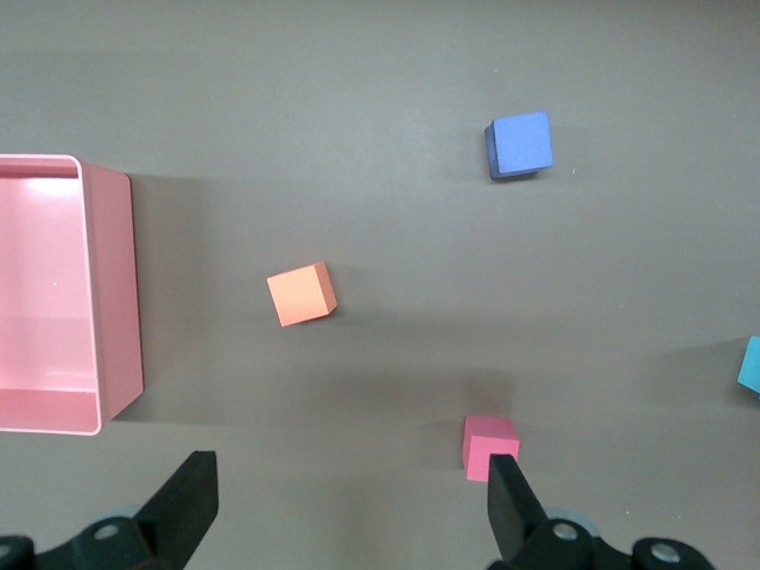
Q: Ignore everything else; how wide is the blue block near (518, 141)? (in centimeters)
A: 6.7 centimeters
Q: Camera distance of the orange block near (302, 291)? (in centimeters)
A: 53.7 centimeters
